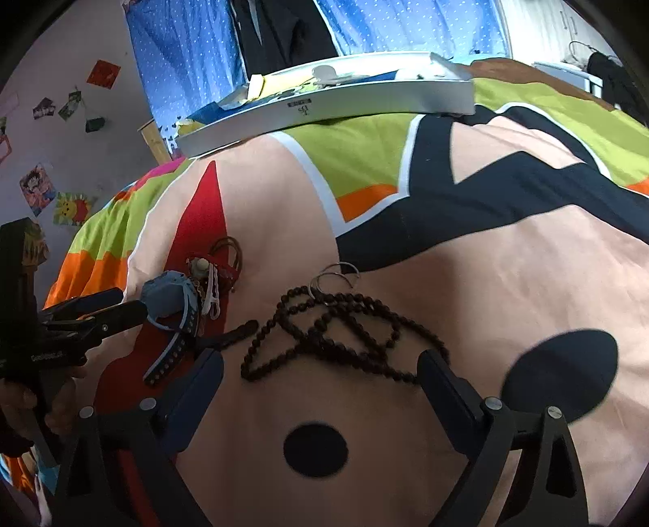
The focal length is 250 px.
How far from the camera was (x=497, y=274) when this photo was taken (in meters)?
0.131

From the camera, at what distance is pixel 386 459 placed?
0.290ft

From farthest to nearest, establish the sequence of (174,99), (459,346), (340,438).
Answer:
(174,99) > (459,346) > (340,438)

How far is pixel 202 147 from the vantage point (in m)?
0.252

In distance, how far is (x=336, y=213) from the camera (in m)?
0.190

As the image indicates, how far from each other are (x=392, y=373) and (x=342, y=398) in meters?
0.030

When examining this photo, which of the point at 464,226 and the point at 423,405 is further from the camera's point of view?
the point at 464,226

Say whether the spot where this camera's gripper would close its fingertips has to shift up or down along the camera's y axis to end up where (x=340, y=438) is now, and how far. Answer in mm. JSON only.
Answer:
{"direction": "down", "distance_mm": 35}

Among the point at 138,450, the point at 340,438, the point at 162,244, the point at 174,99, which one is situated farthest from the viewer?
the point at 174,99

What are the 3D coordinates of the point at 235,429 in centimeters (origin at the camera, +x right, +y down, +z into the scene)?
(-4.6, 8.0, 11.1)

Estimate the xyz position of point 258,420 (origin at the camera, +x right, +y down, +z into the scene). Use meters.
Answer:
(-0.032, 0.071, 0.111)

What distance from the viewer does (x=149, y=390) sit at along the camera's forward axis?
0.465 ft

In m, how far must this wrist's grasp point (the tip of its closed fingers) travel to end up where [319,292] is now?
0.044

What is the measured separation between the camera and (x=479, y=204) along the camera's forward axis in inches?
5.62

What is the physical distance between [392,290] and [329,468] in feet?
0.361

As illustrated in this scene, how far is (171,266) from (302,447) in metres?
0.226

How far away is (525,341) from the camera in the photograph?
0.110 meters

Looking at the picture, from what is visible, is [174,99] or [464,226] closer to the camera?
[464,226]

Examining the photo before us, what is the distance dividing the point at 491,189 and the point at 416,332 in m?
0.116

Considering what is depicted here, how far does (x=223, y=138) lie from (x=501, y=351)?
0.326 metres

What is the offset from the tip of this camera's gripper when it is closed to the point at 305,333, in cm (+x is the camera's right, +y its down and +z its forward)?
(-1.0, -0.6, 1.6)

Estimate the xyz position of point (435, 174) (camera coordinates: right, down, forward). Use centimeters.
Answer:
(8.7, -8.1, 16.1)

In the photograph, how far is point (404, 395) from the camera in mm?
115

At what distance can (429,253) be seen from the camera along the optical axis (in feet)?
0.492

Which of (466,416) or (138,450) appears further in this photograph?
(466,416)

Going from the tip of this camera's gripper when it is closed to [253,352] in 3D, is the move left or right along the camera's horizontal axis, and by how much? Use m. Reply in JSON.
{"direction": "left", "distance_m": 0.045}

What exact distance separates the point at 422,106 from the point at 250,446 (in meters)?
0.277
